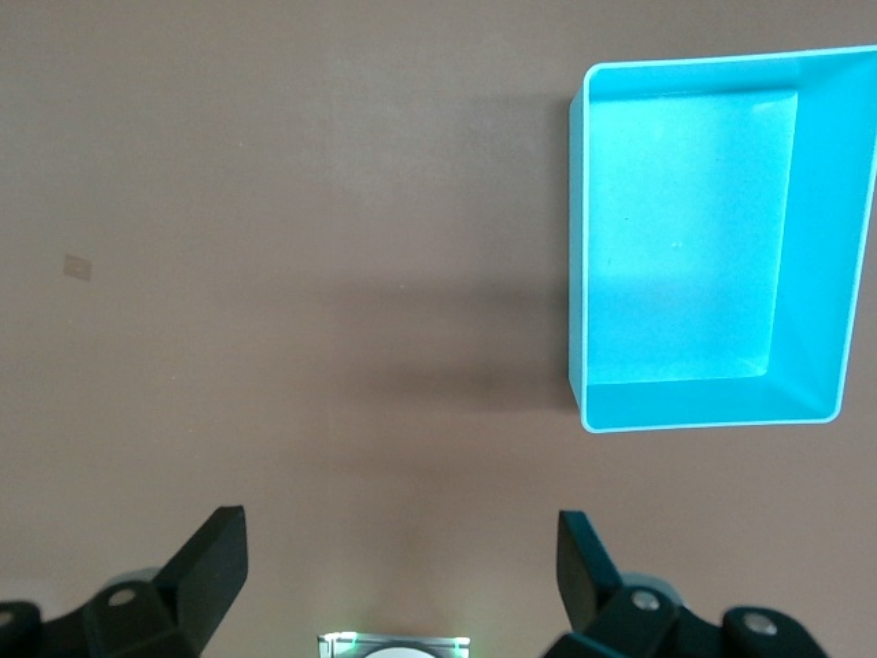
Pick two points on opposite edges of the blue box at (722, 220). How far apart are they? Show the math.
True size ≈ 32.0 cm
Endpoints: (722, 58), (722, 425)
Size in the image = 425 - 58 = 367 px
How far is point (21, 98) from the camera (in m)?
0.53
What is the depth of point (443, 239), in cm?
55.6
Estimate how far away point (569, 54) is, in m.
0.51
